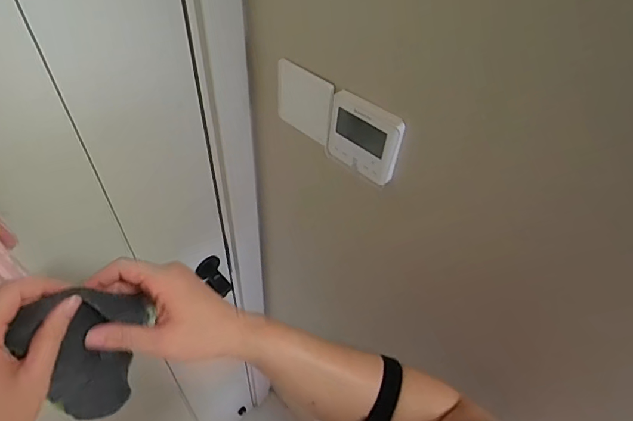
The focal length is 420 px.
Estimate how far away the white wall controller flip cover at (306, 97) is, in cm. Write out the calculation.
Endpoints: (280, 59), (326, 145)
Physical size: about 11.8 cm
Size in the image = sqrt((326 - 280)^2 + (145 - 59)^2) = 98 px
Depth = focal length * physical size / size in the image = 420 * 11.8 / 98 = 50.6 cm
